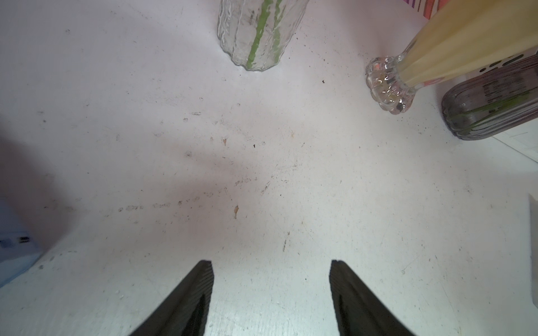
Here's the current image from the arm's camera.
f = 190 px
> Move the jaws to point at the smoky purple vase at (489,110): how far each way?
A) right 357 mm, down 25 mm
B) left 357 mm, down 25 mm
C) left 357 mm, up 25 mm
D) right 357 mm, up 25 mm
D
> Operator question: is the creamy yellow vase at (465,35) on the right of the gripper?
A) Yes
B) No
A
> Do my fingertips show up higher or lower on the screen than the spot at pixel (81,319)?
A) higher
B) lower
A
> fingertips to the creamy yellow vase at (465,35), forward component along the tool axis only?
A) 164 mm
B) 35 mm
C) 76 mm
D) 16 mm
A
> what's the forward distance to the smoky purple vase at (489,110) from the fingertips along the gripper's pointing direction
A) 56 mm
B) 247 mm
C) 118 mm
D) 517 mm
B
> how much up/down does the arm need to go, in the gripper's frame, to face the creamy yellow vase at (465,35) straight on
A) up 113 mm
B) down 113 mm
A
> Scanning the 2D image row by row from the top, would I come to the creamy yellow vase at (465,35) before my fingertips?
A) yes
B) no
A
